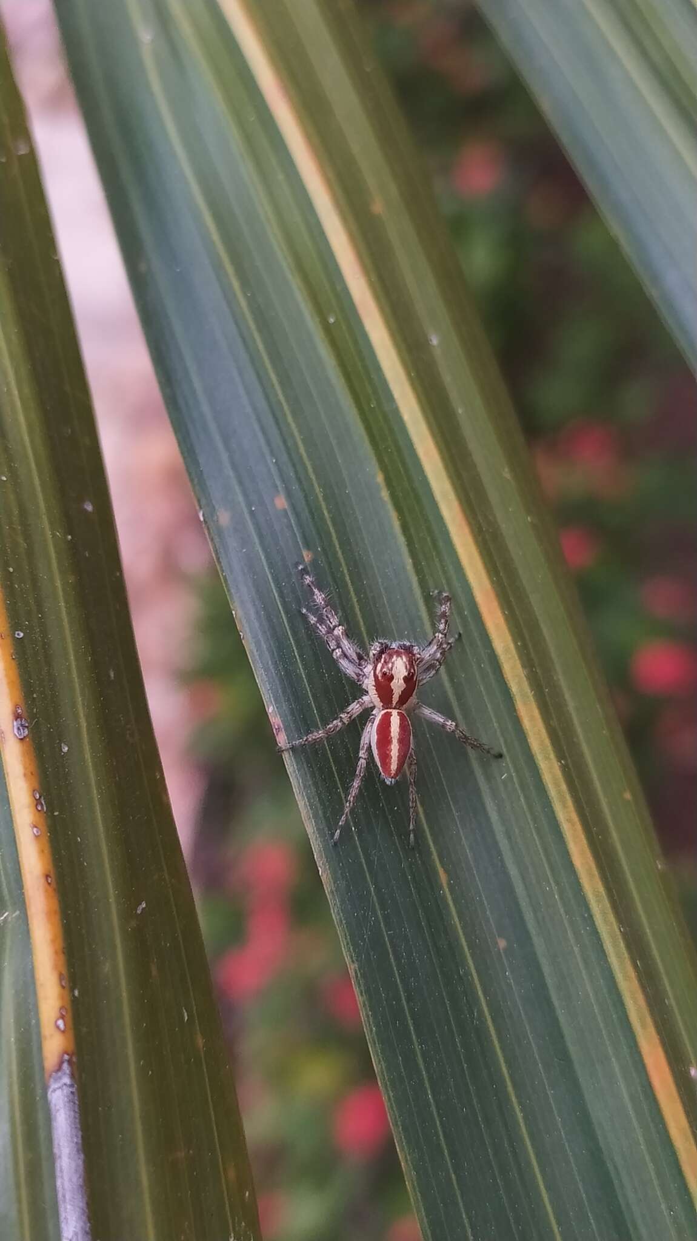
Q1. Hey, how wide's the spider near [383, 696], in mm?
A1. 13 millimeters

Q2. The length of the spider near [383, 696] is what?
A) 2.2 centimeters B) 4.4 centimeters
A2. A

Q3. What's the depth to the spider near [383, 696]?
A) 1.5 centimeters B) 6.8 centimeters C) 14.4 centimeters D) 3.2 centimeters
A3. B

